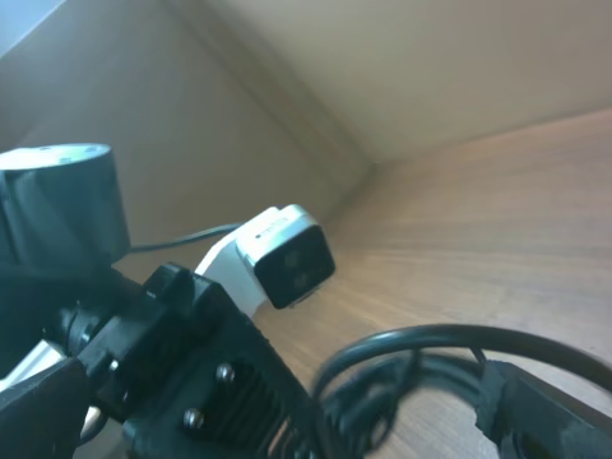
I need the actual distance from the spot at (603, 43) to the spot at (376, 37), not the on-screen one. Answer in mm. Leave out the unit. 338
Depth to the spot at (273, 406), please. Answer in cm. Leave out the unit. 15.7
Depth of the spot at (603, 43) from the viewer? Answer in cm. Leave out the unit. 47.1
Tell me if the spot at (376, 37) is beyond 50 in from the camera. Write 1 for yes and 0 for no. 0
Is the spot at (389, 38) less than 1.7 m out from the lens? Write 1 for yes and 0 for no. 1
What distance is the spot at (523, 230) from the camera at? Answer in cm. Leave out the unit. 46.9
